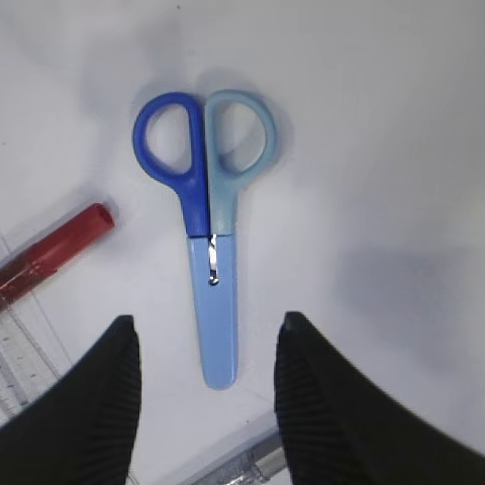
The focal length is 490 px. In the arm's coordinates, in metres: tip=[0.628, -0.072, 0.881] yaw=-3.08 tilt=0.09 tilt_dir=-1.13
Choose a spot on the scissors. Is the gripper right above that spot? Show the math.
Scissors: pixel (206, 189)
Going straight down, the gripper lands at: (208, 225)
Error right in the image ≈ -0.001 m
Error up in the image ≈ 0.013 m
Image right, in the arm's axes = (cos(yaw), sin(yaw)) = (cos(-3.08), sin(-3.08)) = (-0.998, -0.062)
Image up, in the arm's axes = (-sin(yaw), cos(yaw)) = (0.062, -0.998)
Move = error right × image right + error up × image up = -0.001 × (-0.998, -0.062) + 0.013 × (0.062, -0.998) = (0.002, -0.013) m
Goal = tip + move = (0.628, -0.072) + (0.002, -0.013) = (0.630, -0.085) m
Length of the move = √(0.002² + (-0.013)²) = 0.013 m
Lined up (within 0.02 m)? 0.013 < 0.02, so yes
